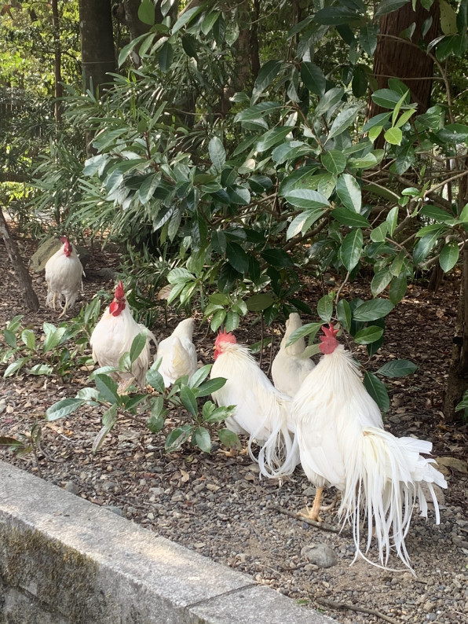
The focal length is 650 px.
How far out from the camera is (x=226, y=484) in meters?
3.19

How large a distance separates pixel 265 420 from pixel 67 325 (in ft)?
5.94

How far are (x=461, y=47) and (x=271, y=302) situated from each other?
5.02ft

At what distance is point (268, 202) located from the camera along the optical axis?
3.80 metres

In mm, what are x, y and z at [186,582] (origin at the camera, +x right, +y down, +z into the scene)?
(-159, 904, 2160)

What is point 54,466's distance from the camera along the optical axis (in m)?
3.35

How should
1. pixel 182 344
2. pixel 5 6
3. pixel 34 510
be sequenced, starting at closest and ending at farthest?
pixel 34 510, pixel 182 344, pixel 5 6

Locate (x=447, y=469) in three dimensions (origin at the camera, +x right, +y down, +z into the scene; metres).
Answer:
(1.09, 0.81, 3.31)

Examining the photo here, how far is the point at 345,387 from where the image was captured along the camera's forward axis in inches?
112

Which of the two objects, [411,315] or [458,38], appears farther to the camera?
[411,315]

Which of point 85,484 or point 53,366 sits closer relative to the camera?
point 85,484

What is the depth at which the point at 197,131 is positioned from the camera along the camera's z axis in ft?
15.0

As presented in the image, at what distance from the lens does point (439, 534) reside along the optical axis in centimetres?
281

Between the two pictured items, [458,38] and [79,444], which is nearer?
[458,38]

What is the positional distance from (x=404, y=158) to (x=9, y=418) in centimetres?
274

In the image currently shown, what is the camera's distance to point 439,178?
333 cm

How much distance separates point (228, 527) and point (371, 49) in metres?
2.11

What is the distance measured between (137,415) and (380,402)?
5.25ft

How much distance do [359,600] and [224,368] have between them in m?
1.49

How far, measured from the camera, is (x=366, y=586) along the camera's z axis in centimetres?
242

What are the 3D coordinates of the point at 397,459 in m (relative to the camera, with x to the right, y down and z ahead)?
(0.64, 0.58, 2.54)

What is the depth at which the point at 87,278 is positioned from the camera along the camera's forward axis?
7039 mm

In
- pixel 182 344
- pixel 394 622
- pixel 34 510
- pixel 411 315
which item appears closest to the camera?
pixel 394 622
